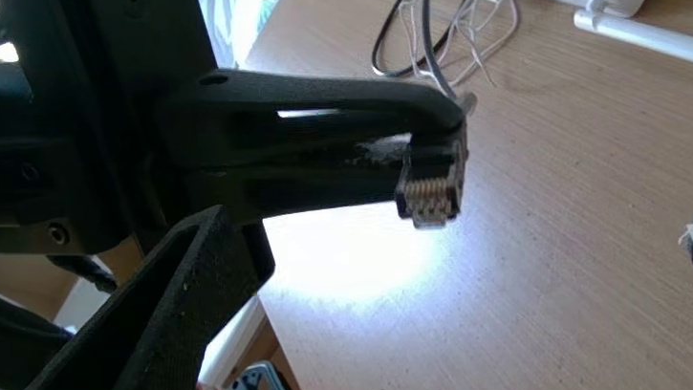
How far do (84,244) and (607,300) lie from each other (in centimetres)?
30.9

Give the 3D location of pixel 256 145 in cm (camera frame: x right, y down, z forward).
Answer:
(-2.1, -1.2, 15.3)

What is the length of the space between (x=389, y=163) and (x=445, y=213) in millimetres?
24

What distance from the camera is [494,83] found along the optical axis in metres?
0.550

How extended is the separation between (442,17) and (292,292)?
1.139 feet

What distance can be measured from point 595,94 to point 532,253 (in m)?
0.127

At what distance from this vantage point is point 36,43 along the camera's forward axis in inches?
6.08

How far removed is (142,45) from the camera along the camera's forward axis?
6.53 inches

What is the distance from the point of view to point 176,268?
0.101 meters

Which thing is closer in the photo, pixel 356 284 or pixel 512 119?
pixel 512 119

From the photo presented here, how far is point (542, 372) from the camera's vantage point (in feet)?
1.256

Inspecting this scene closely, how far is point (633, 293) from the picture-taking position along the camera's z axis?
0.351 meters

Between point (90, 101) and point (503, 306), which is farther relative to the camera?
point (503, 306)

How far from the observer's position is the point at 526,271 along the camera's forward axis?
16.86 inches

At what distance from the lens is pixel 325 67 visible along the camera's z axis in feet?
2.927

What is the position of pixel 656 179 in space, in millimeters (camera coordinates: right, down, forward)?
(195, -10, 371)

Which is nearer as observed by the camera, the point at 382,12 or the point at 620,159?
the point at 620,159
